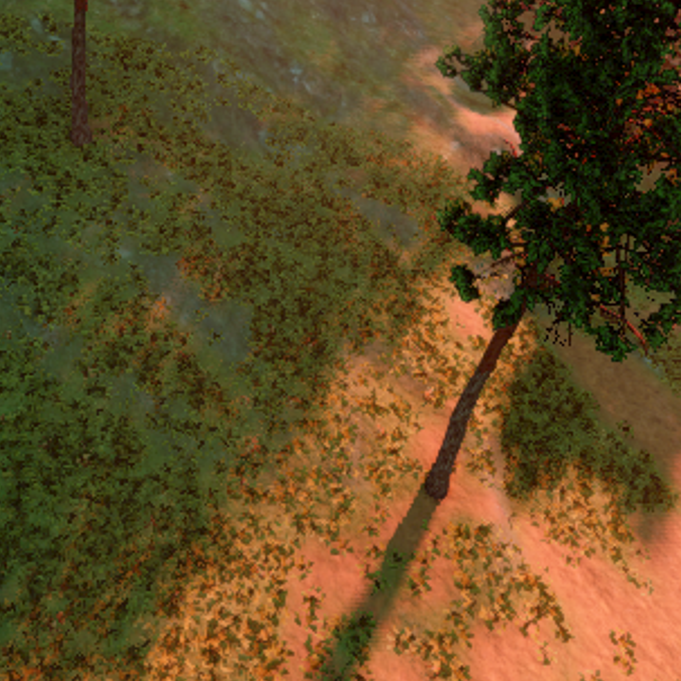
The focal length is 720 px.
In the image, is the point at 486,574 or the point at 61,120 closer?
the point at 486,574

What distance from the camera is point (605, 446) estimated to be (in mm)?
30997

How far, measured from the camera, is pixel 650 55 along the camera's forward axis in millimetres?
13498

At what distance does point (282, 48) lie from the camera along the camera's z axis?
39001 mm

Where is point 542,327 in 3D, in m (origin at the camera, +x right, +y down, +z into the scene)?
(9.57, -0.91, 34.80)

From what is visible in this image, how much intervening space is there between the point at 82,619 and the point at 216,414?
7.59 meters

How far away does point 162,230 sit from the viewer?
29950 millimetres

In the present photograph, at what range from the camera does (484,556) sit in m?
26.2

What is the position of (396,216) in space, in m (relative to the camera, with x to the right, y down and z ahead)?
(2.77, -6.31, 35.31)

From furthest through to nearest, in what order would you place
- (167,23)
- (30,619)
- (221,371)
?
1. (167,23)
2. (221,371)
3. (30,619)

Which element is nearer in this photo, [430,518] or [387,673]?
[387,673]

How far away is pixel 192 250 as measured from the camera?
3006 centimetres

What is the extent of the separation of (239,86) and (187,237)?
35.4 ft

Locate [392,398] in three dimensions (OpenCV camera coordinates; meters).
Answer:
(2.04, 2.06, 29.83)

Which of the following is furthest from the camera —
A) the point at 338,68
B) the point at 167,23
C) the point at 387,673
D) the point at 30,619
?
the point at 338,68

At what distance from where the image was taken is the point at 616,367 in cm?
3424

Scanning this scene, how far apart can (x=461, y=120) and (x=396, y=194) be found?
26.1 ft

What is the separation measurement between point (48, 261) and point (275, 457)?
1149cm

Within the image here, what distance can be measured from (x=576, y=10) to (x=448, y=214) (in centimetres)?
655

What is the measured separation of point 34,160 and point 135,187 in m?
4.26

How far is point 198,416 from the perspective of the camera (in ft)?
88.7

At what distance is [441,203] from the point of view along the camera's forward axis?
36.7 metres

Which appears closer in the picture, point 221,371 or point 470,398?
point 470,398
